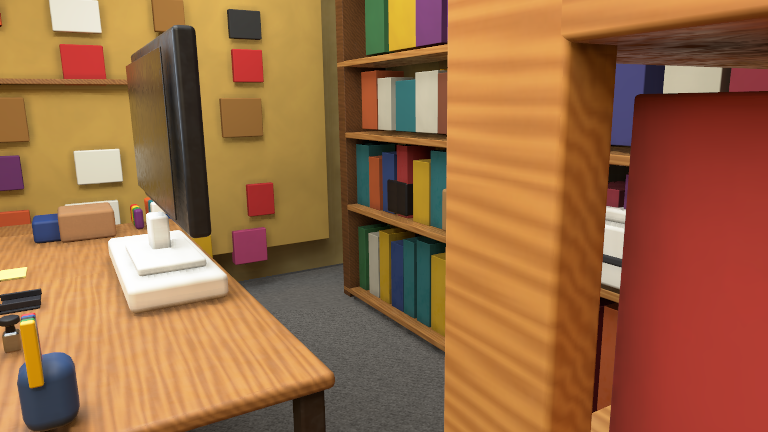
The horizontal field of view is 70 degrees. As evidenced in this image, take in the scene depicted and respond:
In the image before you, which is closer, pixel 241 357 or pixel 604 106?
pixel 604 106

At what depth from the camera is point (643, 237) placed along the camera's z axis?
369 millimetres

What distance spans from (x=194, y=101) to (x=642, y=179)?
1284 millimetres

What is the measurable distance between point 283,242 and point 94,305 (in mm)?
2420

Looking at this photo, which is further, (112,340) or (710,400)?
(112,340)

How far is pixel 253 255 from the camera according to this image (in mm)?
3895

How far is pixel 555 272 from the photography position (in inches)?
13.99

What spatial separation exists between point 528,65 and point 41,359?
0.996 m

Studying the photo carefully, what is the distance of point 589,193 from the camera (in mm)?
358

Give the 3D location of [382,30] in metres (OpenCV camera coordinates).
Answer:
(-0.009, -1.082, 3.181)

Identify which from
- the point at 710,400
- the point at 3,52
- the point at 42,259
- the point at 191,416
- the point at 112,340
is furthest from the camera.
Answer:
the point at 3,52

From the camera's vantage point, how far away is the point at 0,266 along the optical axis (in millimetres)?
2038

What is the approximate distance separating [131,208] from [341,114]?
146.3cm

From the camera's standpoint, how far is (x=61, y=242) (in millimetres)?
2389

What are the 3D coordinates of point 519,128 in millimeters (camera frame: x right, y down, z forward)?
(91, -59, 366)

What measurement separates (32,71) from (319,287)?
2.224m

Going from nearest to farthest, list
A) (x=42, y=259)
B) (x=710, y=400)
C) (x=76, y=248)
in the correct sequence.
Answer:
(x=710, y=400) < (x=42, y=259) < (x=76, y=248)

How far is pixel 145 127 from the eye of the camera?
1.802 meters

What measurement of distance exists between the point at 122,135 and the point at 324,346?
180.9 centimetres

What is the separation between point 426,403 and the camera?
8.000 ft

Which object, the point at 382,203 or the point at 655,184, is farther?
the point at 382,203

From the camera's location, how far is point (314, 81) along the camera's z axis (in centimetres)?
395.3

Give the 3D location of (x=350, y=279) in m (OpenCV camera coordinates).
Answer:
(-0.232, 0.439, 3.768)
